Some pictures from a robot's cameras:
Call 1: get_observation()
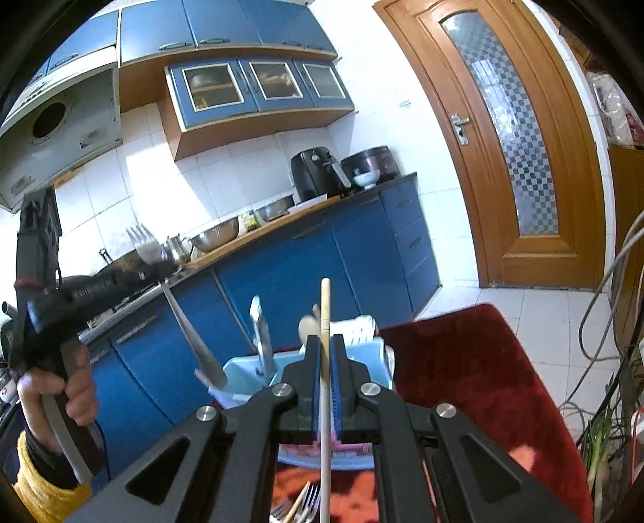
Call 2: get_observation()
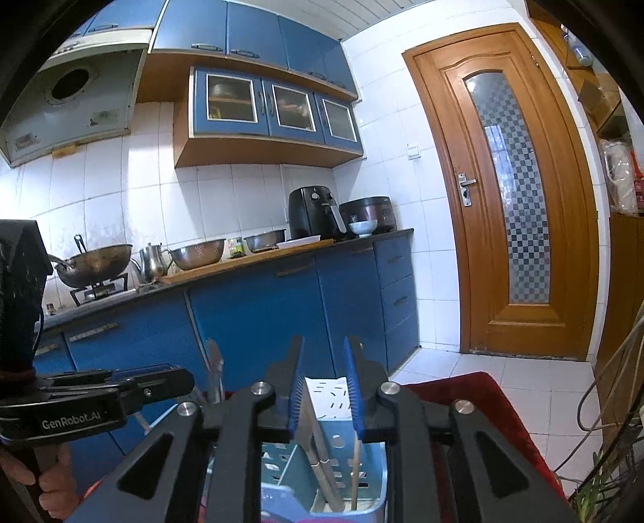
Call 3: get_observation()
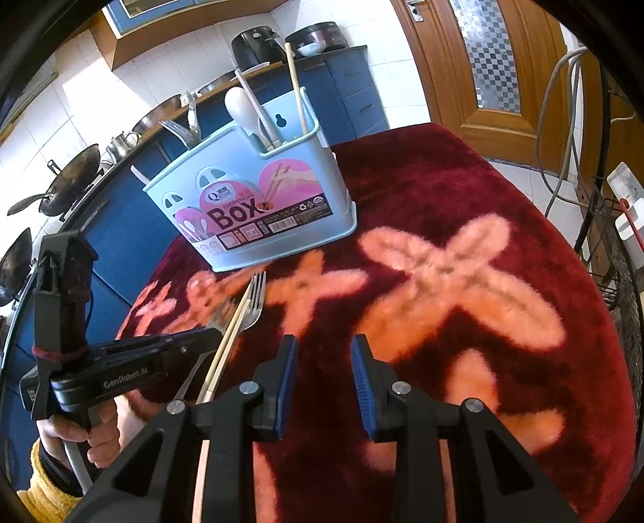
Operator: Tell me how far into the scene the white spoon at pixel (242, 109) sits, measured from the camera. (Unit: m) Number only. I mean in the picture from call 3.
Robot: 0.186
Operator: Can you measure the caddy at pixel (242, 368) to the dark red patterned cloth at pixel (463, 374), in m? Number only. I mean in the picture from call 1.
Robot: 0.299
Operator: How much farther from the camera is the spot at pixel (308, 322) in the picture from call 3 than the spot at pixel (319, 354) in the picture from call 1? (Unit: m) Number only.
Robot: 0.078
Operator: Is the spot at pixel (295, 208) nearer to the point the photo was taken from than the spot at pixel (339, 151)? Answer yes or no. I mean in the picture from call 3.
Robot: Yes
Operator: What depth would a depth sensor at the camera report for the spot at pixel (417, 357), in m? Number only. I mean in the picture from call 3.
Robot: 0.131
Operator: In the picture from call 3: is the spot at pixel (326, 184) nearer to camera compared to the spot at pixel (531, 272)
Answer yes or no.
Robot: No
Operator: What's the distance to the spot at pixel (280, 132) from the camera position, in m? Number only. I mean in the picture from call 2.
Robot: 1.015
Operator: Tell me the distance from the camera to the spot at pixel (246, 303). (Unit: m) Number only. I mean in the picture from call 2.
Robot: 0.710
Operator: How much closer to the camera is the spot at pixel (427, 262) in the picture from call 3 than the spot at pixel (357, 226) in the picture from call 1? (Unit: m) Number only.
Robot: 0.871
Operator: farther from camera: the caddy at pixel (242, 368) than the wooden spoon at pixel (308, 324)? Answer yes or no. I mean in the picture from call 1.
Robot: Yes
